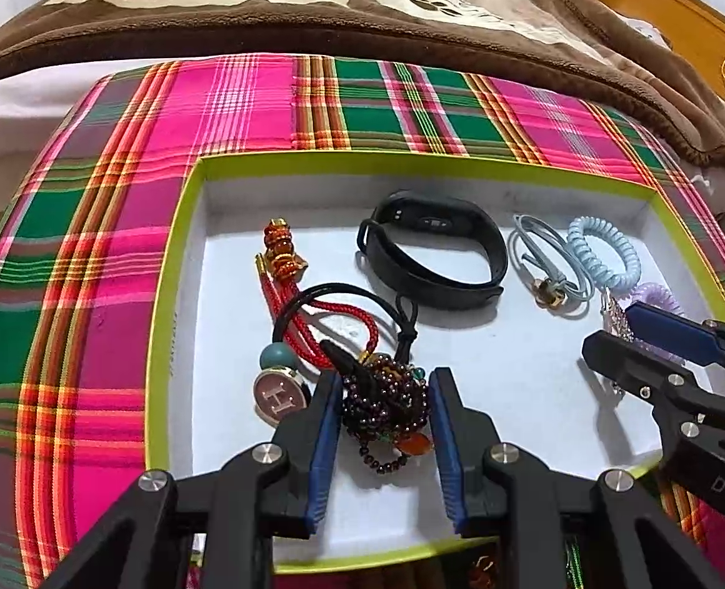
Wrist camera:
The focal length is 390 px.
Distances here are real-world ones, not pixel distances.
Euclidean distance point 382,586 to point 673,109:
803 mm
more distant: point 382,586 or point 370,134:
Point 370,134
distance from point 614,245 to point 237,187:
216 mm
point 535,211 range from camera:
197 mm
